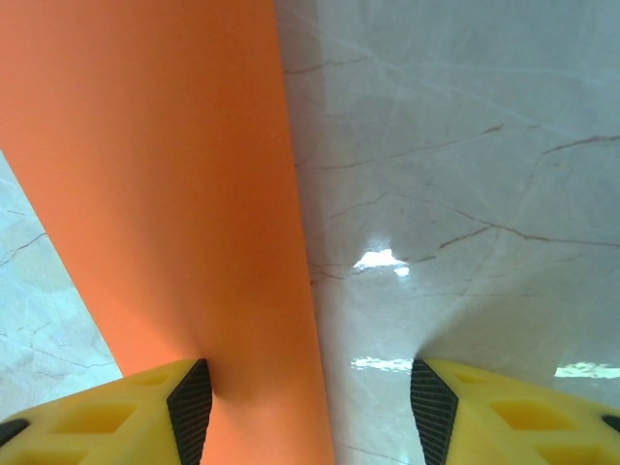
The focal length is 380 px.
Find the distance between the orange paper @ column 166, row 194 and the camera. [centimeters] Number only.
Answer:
8.5
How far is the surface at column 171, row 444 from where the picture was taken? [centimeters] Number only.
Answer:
7.0
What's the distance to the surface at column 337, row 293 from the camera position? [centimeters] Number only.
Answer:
8.8
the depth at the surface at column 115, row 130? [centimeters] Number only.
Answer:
8.2
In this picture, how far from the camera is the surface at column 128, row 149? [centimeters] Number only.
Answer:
8.3
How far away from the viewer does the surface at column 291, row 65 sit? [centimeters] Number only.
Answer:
6.6
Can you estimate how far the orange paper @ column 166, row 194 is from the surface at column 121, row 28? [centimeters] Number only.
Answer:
3.3
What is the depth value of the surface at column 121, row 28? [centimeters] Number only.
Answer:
7.0
